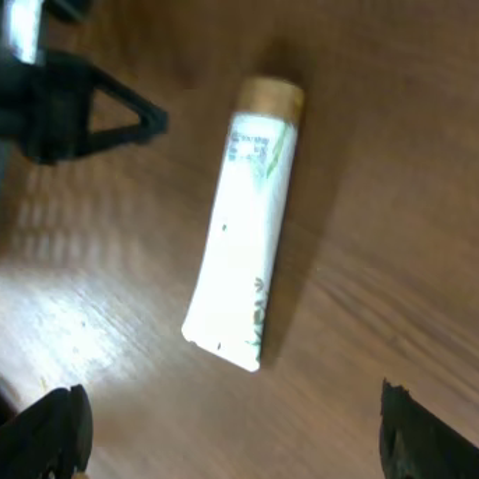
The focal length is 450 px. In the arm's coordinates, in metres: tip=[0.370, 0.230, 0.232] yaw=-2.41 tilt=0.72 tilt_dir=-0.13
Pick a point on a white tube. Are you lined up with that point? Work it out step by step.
White tube: at (222, 327)
Spot straight below the gripper: (405, 333)
Offset right in the picture ≈ -0.130 m
Offset up in the picture ≈ 0.001 m
Picture right, in the arm's axes = (cos(yaw), sin(yaw)) = (cos(-2.41), sin(-2.41)) = (-0.744, -0.668)
Picture up, in the arm's axes = (-sin(yaw), cos(yaw)) = (0.668, -0.744)
Move = offset right × picture right + offset up × picture up = -0.130 × (-0.744, -0.668) + 0.001 × (0.668, -0.744) = (0.097, 0.086) m
Goal = tip + move = (0.370, 0.230) + (0.097, 0.086) = (0.467, 0.316) m
Distance to move = √(0.097² + 0.086²) = 0.130 m
Lined up (within 0.02 m)? 0.130 ≥ 0.02, so no
